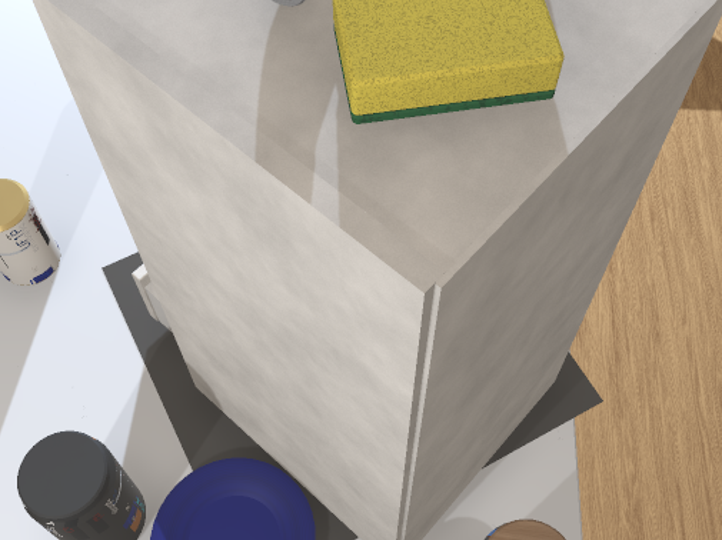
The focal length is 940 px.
In this image, the jar @ x=82, y=495 is behind the spot at x=495, y=133 by roughly 34.6 cm.
Relative to the camera, the can @ x=12, y=232 sits at a depth of 95.5 cm.
The z-distance from the camera to the spot at x=429, y=40 is 42.7 cm.
Compared with the spot at x=70, y=536, the spot at x=146, y=299 is farther from the lens by 15.0 cm.
Depth comparison of the spot at x=686, y=535 and the spot at x=235, y=323: the farther is the spot at x=686, y=535.
